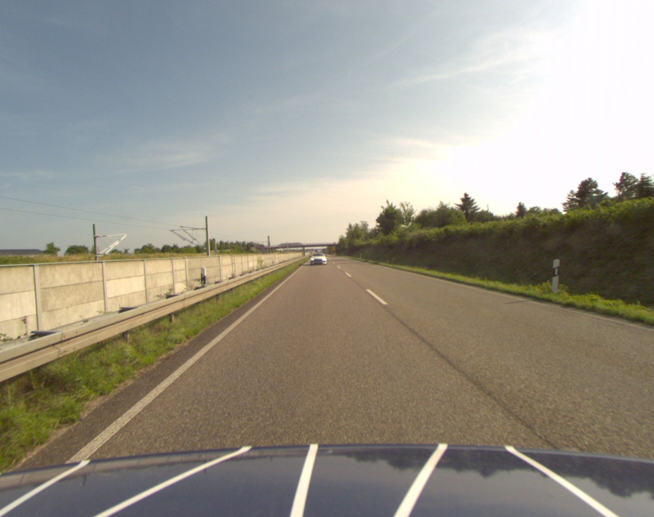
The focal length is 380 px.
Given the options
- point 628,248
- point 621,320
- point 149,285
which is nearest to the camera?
point 621,320

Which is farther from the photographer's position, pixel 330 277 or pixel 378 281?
pixel 330 277

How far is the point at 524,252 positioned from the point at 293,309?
563 inches

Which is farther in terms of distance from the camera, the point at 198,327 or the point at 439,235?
the point at 439,235

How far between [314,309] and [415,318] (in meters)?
3.15

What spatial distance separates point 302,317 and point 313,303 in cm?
272

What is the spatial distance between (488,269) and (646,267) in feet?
29.9

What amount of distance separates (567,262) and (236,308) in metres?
13.4

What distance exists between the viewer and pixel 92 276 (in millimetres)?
19456

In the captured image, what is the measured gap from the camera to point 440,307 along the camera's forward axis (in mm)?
10871

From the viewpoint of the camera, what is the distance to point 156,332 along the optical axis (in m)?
7.85

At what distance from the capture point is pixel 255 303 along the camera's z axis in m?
12.7

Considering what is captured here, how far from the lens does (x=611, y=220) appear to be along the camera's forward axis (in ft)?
52.4

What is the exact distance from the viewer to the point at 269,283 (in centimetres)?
1845

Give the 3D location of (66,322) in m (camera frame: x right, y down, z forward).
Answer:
(-12.12, 2.98, 17.26)

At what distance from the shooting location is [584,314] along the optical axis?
28.4 feet

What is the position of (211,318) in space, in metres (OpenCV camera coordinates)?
(-2.72, 1.40, 8.84)

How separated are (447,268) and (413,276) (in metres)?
5.82

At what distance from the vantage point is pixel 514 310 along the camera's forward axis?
993cm

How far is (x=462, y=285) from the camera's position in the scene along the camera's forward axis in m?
15.8

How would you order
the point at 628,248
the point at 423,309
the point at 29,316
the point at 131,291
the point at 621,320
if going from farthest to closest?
1. the point at 131,291
2. the point at 29,316
3. the point at 628,248
4. the point at 423,309
5. the point at 621,320

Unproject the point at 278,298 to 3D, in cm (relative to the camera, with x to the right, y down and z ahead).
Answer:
(-178, 144, 1364)

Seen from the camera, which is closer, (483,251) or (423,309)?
(423,309)
